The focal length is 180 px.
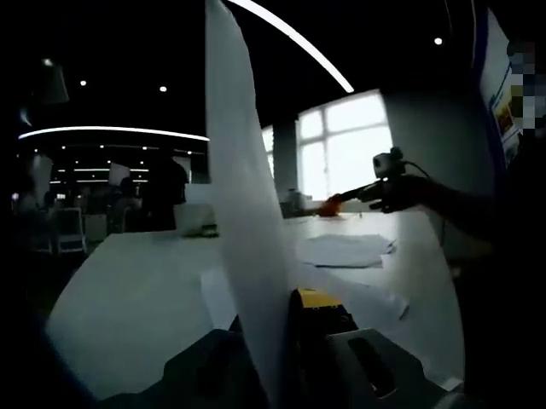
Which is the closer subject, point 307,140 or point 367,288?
point 367,288

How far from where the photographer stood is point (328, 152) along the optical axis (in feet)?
9.61

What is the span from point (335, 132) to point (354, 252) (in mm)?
2830

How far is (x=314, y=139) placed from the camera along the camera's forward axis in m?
3.11

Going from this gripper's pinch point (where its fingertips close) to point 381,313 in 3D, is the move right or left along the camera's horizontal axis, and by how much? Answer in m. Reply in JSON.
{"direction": "right", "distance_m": 0.109}

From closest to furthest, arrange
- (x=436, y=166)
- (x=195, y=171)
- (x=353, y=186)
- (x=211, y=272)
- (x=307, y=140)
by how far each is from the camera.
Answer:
(x=211, y=272)
(x=436, y=166)
(x=353, y=186)
(x=307, y=140)
(x=195, y=171)

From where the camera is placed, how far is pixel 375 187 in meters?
0.38

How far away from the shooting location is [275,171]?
12.024ft

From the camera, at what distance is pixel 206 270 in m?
0.32

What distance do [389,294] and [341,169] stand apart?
2755mm

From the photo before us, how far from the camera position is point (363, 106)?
2.44 meters

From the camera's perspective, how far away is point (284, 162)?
350.9cm

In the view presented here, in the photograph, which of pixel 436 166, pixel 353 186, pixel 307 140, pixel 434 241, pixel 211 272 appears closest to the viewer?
pixel 211 272

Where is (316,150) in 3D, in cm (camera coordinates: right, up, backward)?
(52.9, 96.6, -307.5)

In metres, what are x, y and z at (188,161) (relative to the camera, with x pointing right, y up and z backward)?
(-3.375, 1.476, -5.351)

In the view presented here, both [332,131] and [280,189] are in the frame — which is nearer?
[332,131]

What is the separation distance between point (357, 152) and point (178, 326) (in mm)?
2869

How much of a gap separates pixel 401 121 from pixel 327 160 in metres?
1.42

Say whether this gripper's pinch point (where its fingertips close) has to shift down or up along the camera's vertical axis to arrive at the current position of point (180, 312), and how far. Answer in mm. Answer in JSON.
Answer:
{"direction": "down", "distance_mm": 79}

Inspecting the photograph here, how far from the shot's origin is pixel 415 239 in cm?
46.9

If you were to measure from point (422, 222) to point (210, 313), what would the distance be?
41.86 inches

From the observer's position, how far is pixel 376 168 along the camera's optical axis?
40.1 cm

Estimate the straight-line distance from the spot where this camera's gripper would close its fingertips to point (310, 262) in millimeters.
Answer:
264

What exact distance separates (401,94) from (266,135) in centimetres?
295.4

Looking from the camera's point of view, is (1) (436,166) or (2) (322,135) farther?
(2) (322,135)

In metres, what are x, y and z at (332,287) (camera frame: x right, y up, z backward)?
(0.067, -0.123, -0.242)

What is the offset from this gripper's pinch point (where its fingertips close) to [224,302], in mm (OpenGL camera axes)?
(-79, -77, -77)
